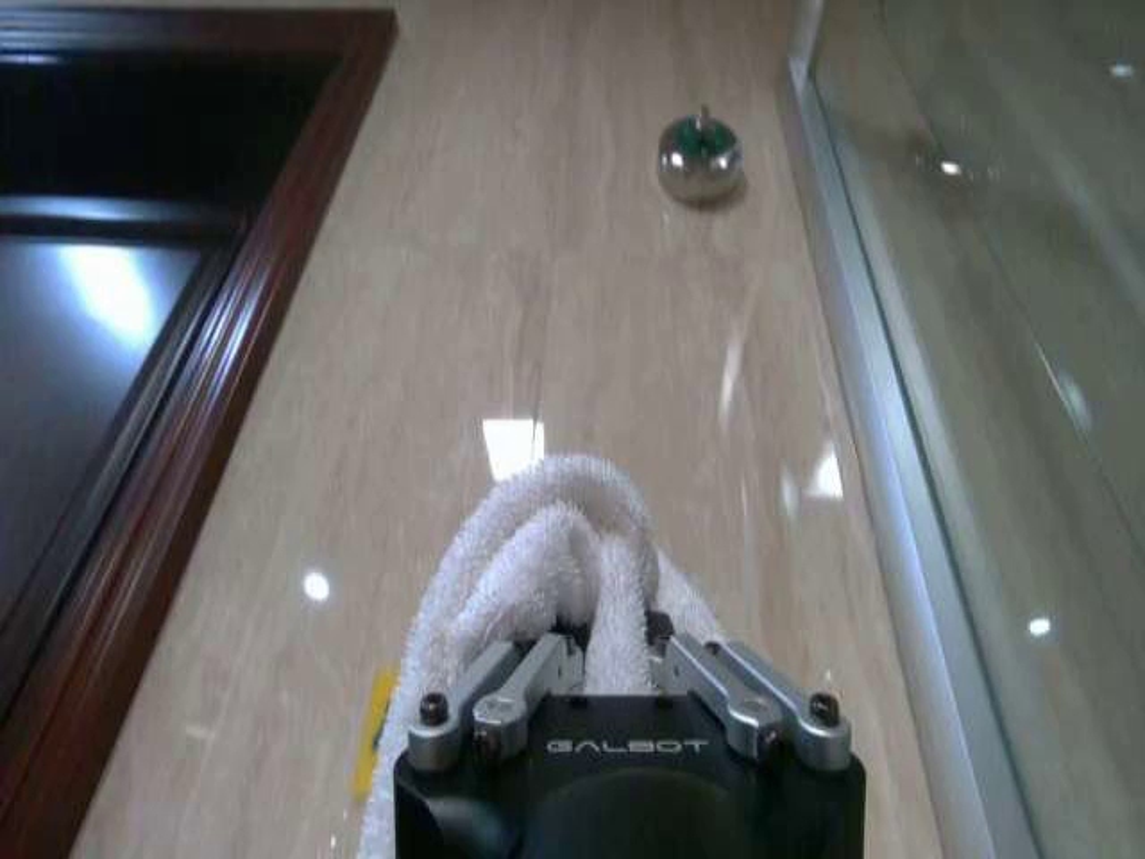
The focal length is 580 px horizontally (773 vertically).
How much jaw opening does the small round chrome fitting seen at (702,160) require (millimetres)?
Roughly 90 millimetres
